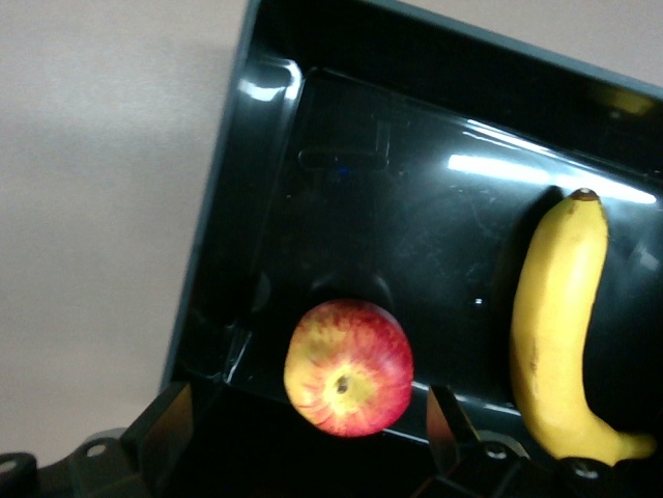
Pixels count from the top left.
What planar move lines the claw up with the banana, no forward motion in centimeters? A rough figure will do. Spell it out.

Right fourteen centimetres and up five centimetres.

With 3 centimetres more along my pointing direction, would I still be short of the banana? (Y/N)

Y.

Does the apple lie on the left-hand or right-hand side of the gripper?

Right.

Forward distance along the gripper's axis, fingertips to the apple in centimeters? A rough figure will do. Spell it out.

Four centimetres.

